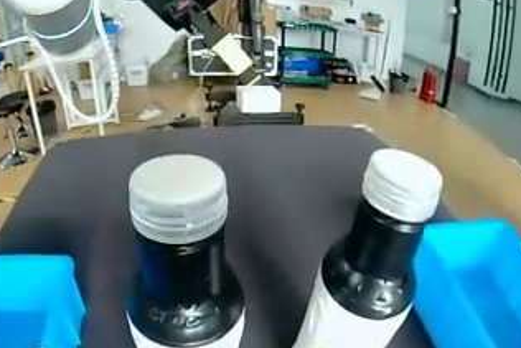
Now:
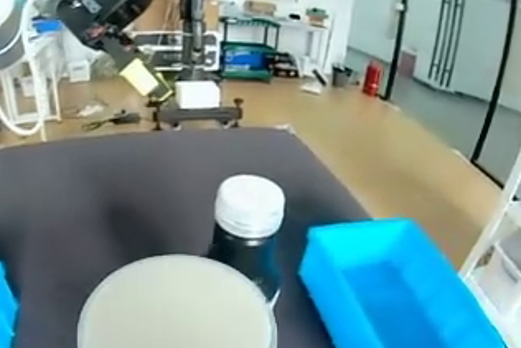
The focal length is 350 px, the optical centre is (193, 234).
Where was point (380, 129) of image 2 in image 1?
[438, 137]
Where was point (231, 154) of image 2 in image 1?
[308, 150]
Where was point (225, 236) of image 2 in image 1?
[375, 219]
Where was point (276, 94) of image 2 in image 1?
[335, 101]
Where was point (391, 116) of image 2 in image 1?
[449, 123]
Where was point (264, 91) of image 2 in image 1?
[323, 97]
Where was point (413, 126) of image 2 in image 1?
[471, 133]
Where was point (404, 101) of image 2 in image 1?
[461, 108]
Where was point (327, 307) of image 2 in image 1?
[432, 314]
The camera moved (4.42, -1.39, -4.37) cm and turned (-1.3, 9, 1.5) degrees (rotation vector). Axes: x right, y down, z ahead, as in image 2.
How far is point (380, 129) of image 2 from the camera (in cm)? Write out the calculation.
Match in image 1: (438, 137)
Lens distortion: too large to triangulate
Depth by eye ≈ 289.6 cm
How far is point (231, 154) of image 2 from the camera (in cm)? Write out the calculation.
Match in image 1: (308, 150)
Lens distortion: too large to triangulate
Depth by eye ≈ 66.3 cm
